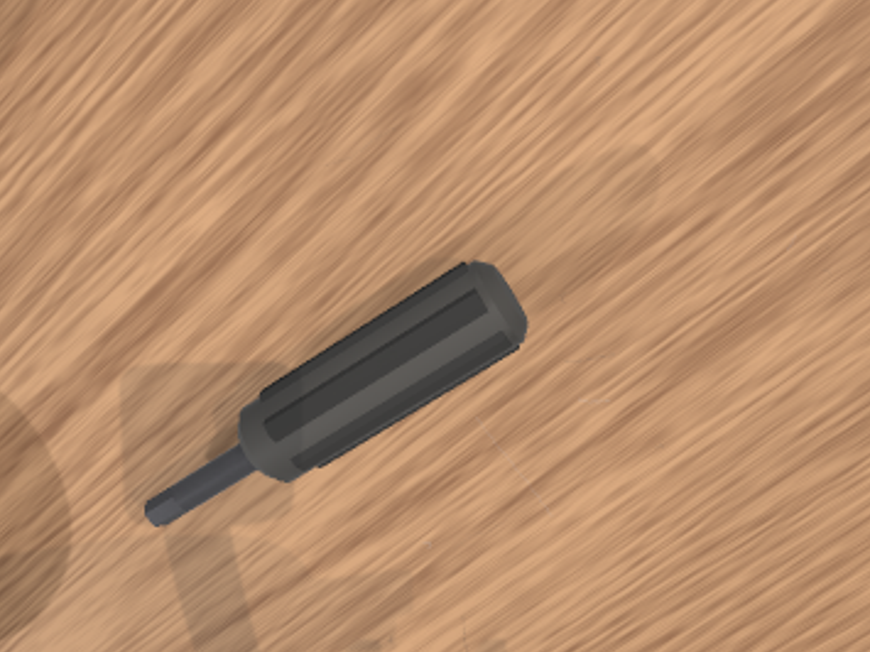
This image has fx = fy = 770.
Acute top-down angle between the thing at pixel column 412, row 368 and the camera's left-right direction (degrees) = 33°
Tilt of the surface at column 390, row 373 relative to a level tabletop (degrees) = 7°
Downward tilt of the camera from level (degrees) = 76°
